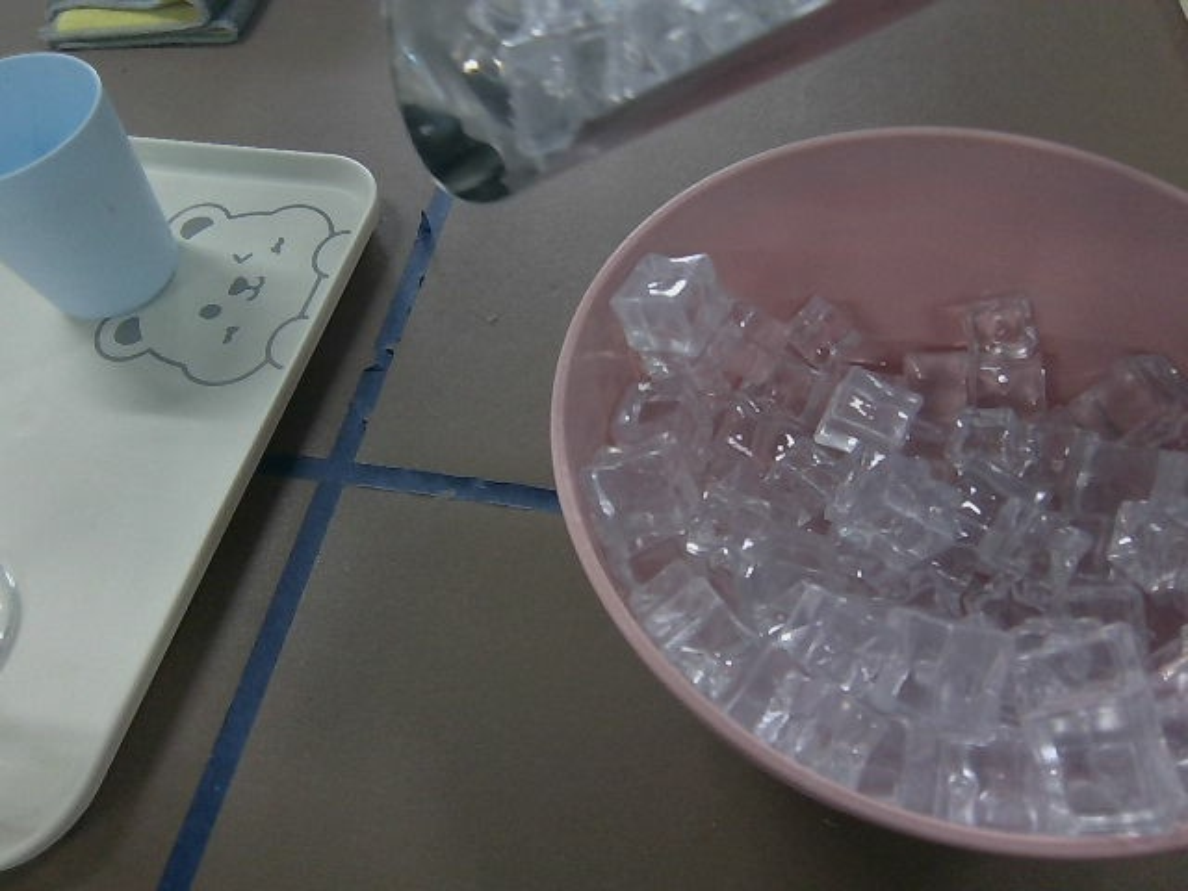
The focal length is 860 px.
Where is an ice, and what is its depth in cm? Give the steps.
Location: (867, 409)
Opposite edges: (830, 401), (906, 435)
Apparent span = sqrt((906 - 830)^2 + (435 - 401)^2) = 83 px
Actual span ≈ 2.5 cm
Depth = focal length * actual span / apparent span = 860 * 2.5 / 83 = 25.9 cm
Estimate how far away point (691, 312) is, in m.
0.253
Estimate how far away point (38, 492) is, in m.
0.329
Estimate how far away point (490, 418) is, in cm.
33.4
